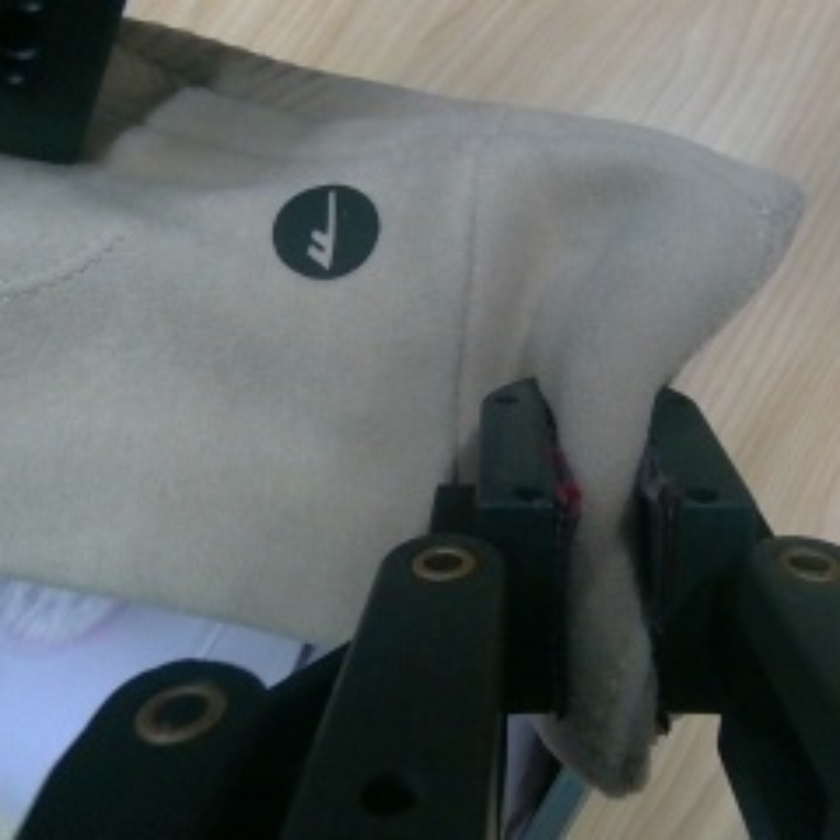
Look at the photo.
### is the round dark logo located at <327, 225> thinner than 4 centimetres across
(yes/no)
Yes.

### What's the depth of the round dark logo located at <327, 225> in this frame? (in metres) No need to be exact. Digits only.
0.12

